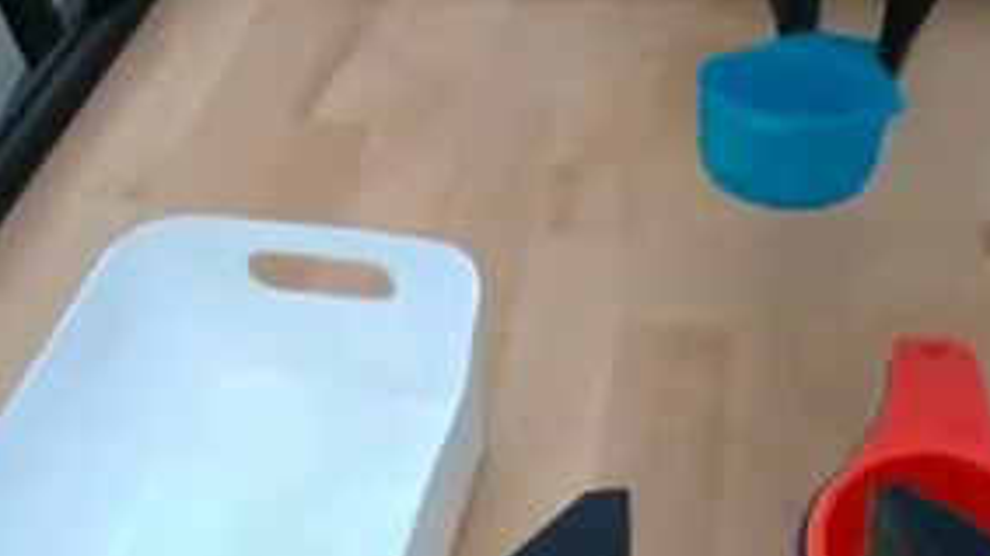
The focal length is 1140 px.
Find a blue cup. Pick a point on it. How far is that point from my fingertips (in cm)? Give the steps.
Where the fingertips would meet: pixel (755, 554), depth: about 11.0 cm
Blue cup: pixel (799, 96), depth: about 43.2 cm
Ahead = object depth - fingertip depth = 43.2 - 11.0 = 32.2 cm
Right of the fingertips: about 4.7 cm
Down from the fingertips: about -11.8 cm
Total distance = sqrt(ahead^2 + right^2 + down^2) = sqrt(32.2^2 + 4.7^2 + (-11.8)^2) = 34.6 cm
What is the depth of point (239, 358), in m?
0.451
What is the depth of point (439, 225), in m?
0.529
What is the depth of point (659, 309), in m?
0.492
